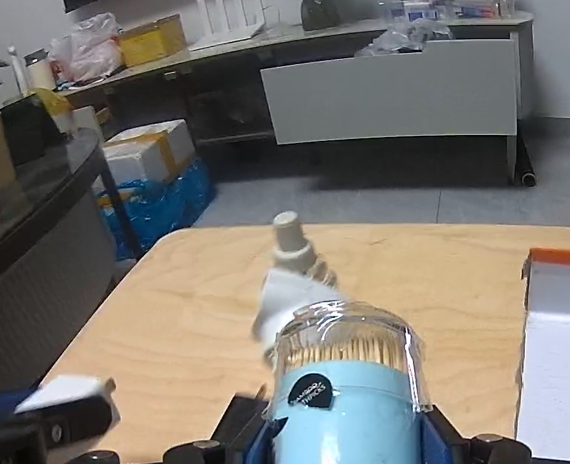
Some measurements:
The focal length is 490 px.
Q1. Estimate the camera's range to pixel (523, 61). Measure in inches. Roughly is fine. Use a full sentence.
A1. Pixel (523, 61) sits 42 inches from the camera.

Q2. Order pixel (110, 112) and pixel (400, 354) by distance to the camera: which is closest? Use a full sentence.
A2. When pixel (110, 112) and pixel (400, 354) are compared by distance to the camera, the closer is pixel (400, 354).

Q3. Pixel (204, 77) and pixel (88, 179): which of them is farther from the lens? Use a full sentence.
A3. Between pixel (204, 77) and pixel (88, 179), the one lying at greater depth is pixel (204, 77).

Q4. How much is the distance from pixel (300, 196) to pixel (88, 179)? Measure in inches. Roughly is fine. Use a full sentence.
A4. Pixel (300, 196) and pixel (88, 179) sit about 32 inches from each other.

Q5. Tell me how much more distant pixel (300, 196) is than pixel (407, 442). Measure in inches. Roughly is fine. Use a full sentence.
A5. Compared with pixel (407, 442), pixel (300, 196) is farther from the lens by 50 inches.

Q6. what's the real distance pixel (407, 442) to pixel (110, 112)
Measure in inches. Roughly is fine. Use a full sentence.
A6. The actual distance between pixel (407, 442) and pixel (110, 112) is close to 62 inches.

Q7. What's the length of the vector from pixel (204, 77) to pixel (400, 354)? Measure in inches. Roughly is fine. Use a full sentence.
A7. Going straight from pixel (204, 77) to pixel (400, 354) covers 55 inches.

